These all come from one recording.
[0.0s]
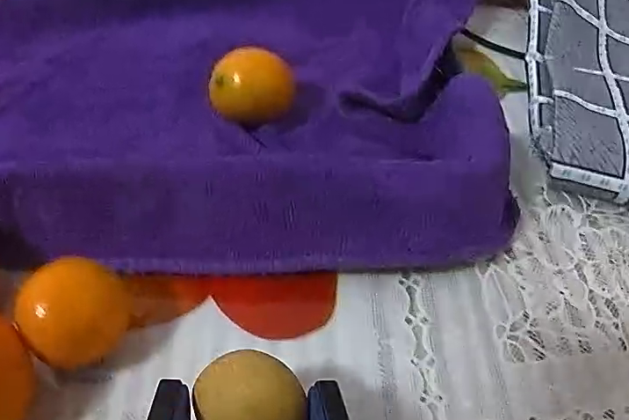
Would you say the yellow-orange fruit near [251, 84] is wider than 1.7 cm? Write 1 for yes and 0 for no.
1
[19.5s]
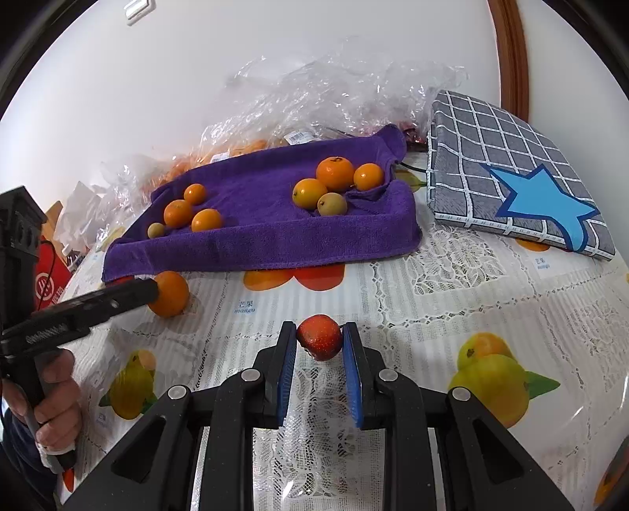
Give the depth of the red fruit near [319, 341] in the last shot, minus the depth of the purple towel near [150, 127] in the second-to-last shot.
-12.1 cm
